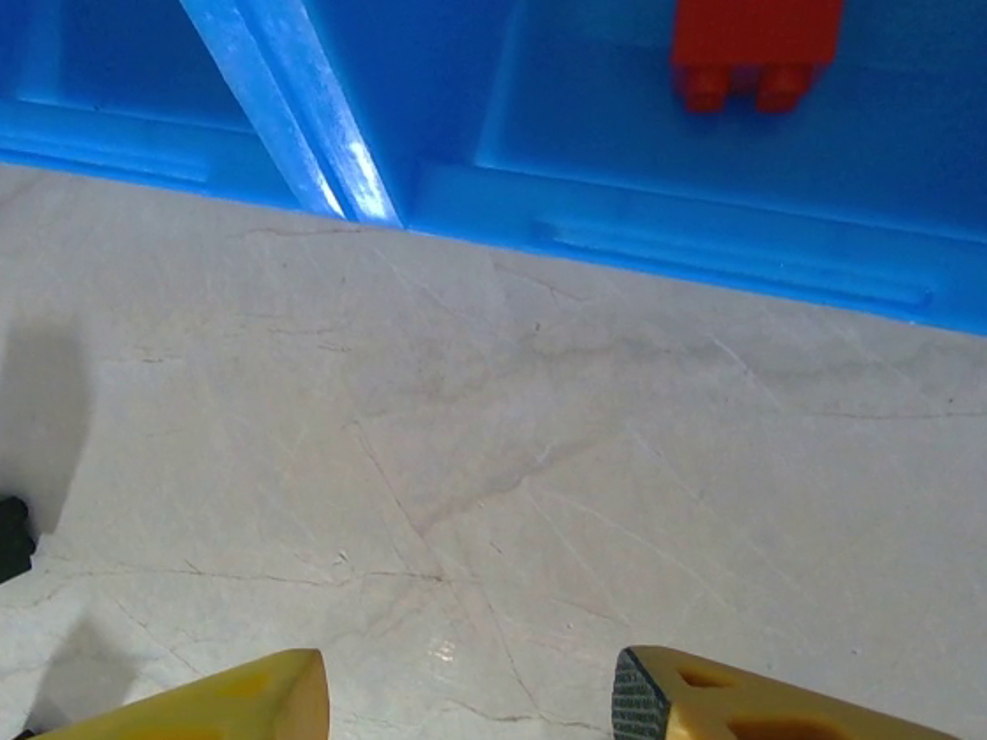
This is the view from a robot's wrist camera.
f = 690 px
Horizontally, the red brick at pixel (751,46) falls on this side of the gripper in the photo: right
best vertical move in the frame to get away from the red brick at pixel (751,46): down
